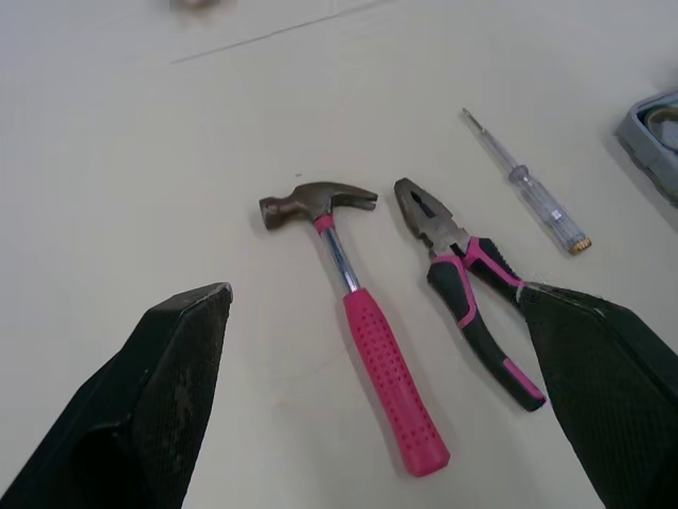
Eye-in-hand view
Determine whether pixel 334,264 is positioned at a distance of less than 60 centimeters from the camera. True or false?
Answer:
True.
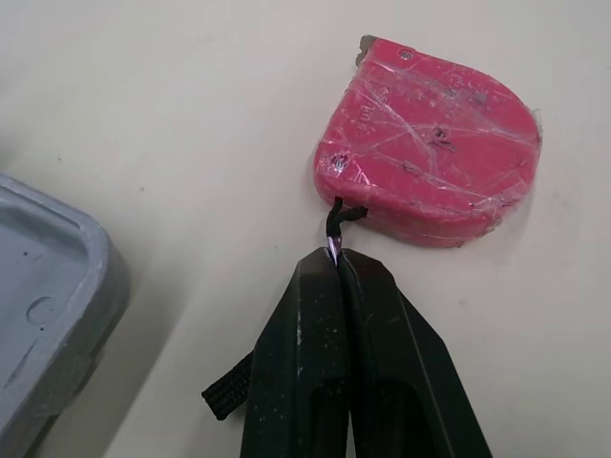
Determine whether pixel 208,339 is positioned at a distance of less than 6.4 centimeters from the camera. True or false?
Answer:
False.
